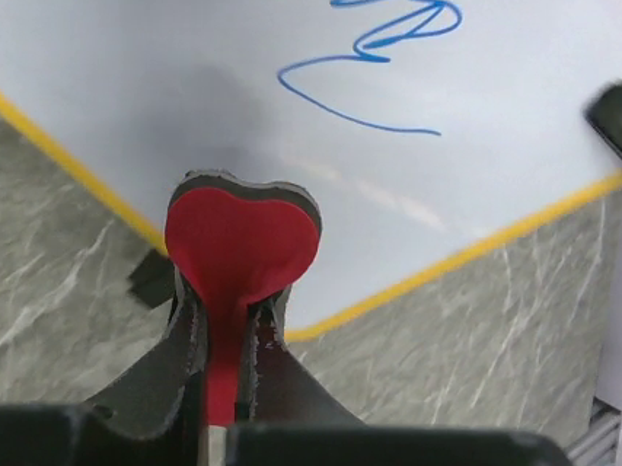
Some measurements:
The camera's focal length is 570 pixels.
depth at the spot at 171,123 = 0.19 metres
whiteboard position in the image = 86,19
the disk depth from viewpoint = Not in frame
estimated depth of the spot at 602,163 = 0.22 metres
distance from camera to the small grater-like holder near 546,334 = No small grater-like holder in view
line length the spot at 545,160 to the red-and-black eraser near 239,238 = 0.13 metres
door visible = NO
